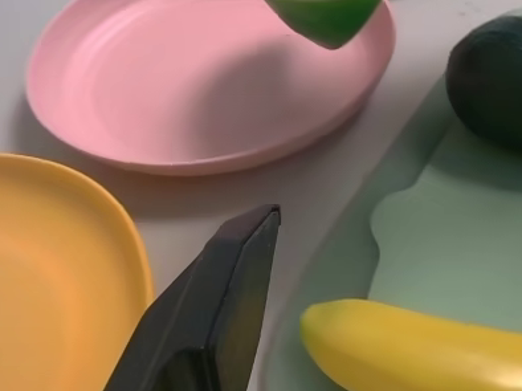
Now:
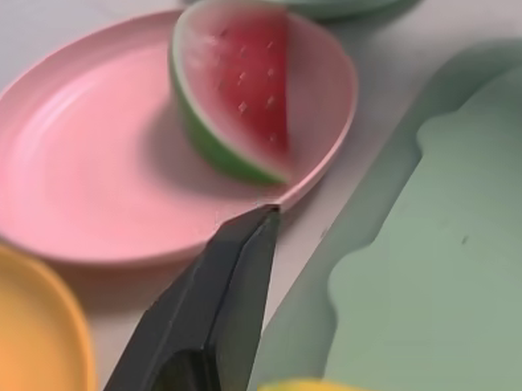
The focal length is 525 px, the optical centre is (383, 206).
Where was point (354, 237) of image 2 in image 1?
[396, 179]
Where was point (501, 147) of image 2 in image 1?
out of view
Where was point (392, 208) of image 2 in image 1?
[433, 155]
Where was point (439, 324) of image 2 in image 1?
[477, 262]
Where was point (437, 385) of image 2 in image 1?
[475, 316]
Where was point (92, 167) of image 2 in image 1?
[139, 95]
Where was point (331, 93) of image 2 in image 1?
[376, 42]
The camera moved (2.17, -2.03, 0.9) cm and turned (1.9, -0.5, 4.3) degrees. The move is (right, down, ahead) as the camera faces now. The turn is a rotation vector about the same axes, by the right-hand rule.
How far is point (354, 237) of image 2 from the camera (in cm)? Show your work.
In image 1: (396, 179)
Lens distortion: small
With the camera's turn undone = (396, 179) rotated by (-1.9, 0.5, -4.3) degrees = (399, 195)
Shift in x = 399 - 354 = 45 px
Pixels from centre = 399 - 383 = 16 px
Depth = (focal length × move right - pixels from centre × move ahead) / shift = (525 × 2.17 - 16 × 0.9) / 45 = (1139.25 - 14.4) / 45 = 1124.85 / 45 = 25.0 cm
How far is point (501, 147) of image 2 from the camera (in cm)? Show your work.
In image 1: out of view, so can't triangulate
Depth by eye ≈ 28.5 cm
